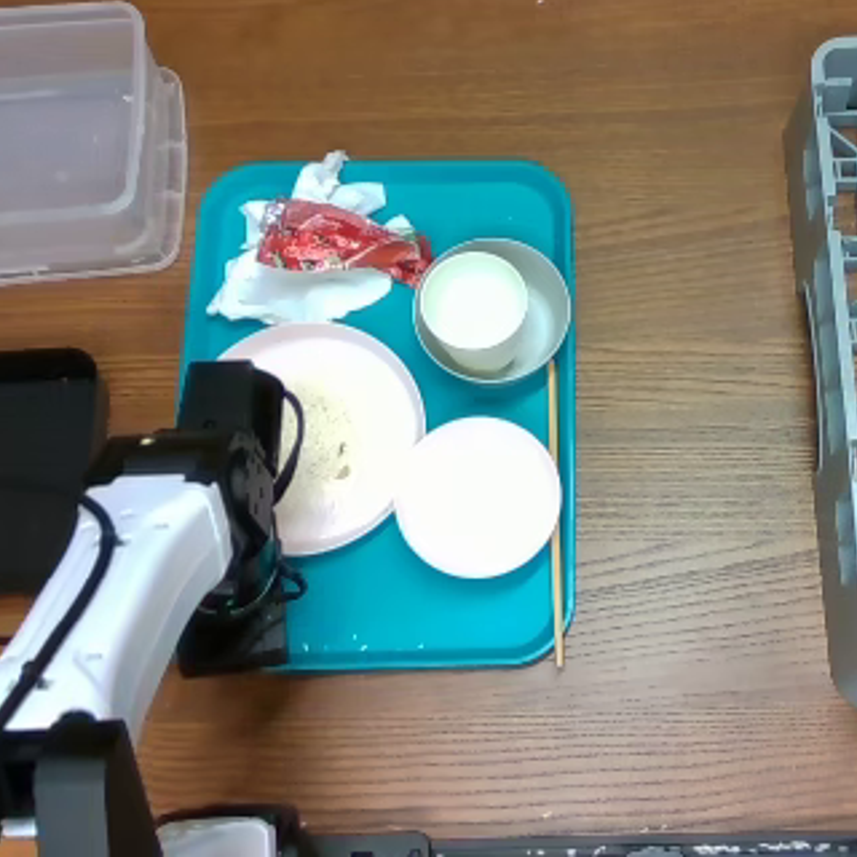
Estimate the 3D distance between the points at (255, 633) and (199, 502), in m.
0.211
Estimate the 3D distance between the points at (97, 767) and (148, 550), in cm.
13.7
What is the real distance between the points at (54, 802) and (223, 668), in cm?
35.8
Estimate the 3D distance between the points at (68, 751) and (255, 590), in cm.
31.2
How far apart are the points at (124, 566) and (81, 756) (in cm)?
12.1
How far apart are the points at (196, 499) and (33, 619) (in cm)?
10.1
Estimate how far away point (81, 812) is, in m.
0.421
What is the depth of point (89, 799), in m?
0.420
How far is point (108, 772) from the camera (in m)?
0.421
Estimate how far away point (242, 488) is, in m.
0.628
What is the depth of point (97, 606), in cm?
50.5
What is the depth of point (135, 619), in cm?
50.7
